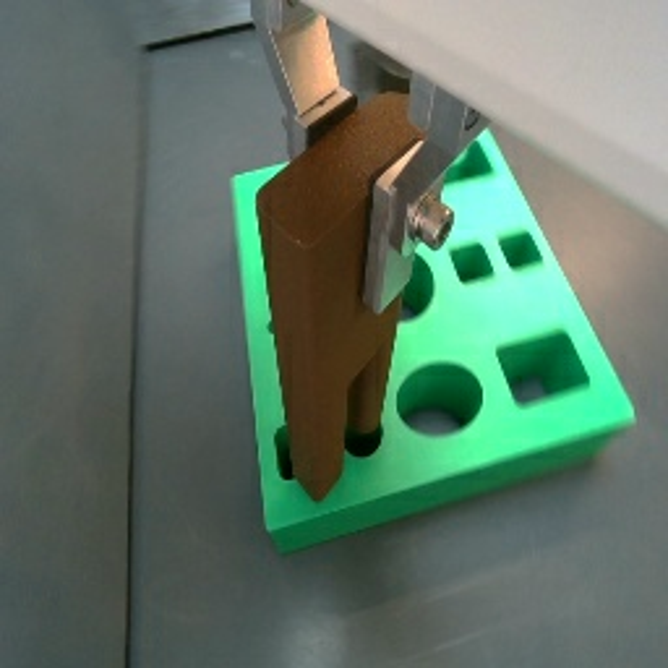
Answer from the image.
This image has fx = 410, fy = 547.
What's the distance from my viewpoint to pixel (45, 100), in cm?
Pixel (45, 100) sits about 37.1 centimeters away.

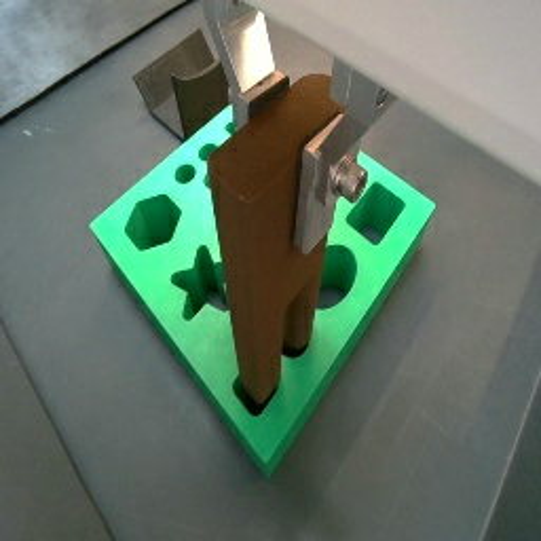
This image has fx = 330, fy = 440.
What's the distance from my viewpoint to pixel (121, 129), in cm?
Pixel (121, 129) sits about 44.9 centimeters away.

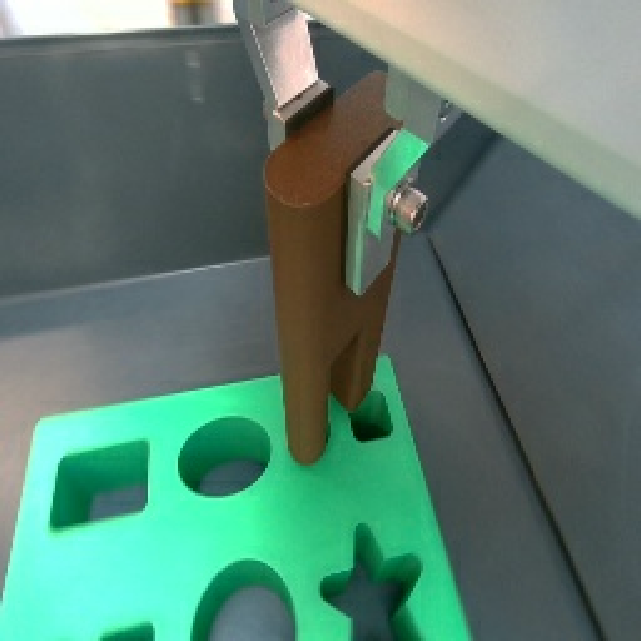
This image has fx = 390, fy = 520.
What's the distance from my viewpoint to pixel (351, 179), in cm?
Pixel (351, 179) sits about 12.0 centimeters away.

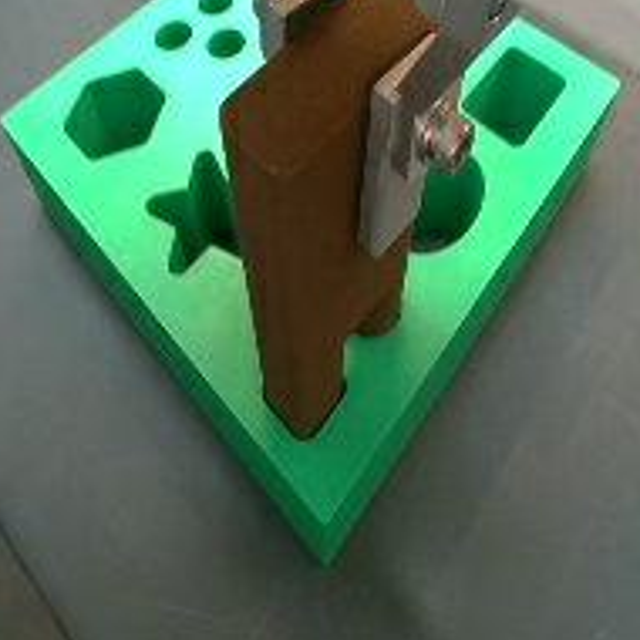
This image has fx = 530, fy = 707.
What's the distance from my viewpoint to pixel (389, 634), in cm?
Pixel (389, 634) sits about 22.0 centimeters away.

